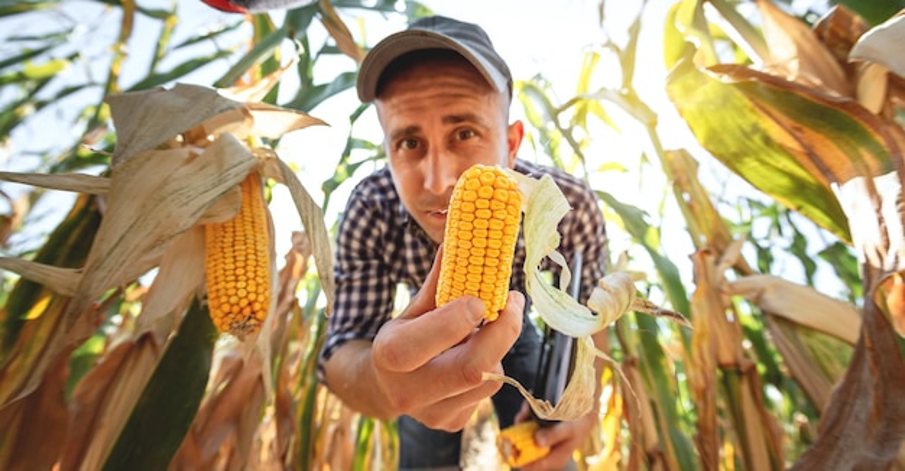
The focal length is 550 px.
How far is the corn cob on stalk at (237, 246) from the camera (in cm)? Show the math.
Endpoints: (246, 177), (245, 339)
Physical size ≈ 16.9 cm
Size in pixels = √((246 - 245)² + (339 - 177)²) = 162 px
Depth = focal length × physical size / size in pixels = 550 × 16.9 / 162 = 57.4 cm
